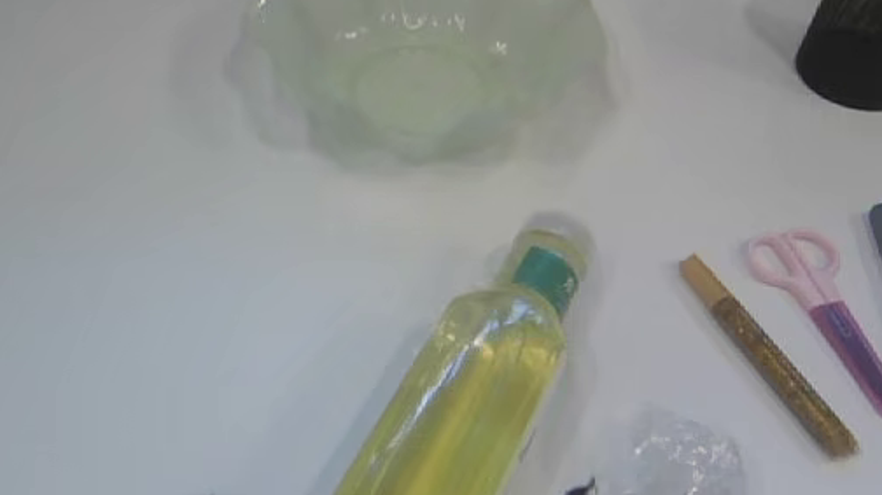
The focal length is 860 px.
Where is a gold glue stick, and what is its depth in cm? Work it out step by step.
Location: (781, 375)
Edges: (685, 261), (849, 455)
Size in pixels = sqrt((849 - 685)^2 + (455 - 261)^2) = 254 px
Real size ≈ 12.7 cm
Distance = focal length * real size / size in pixels = 860 * 12.7 / 254 = 43.0 cm
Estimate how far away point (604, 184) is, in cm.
52.1
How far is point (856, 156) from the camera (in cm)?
53.7
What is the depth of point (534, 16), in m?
0.562
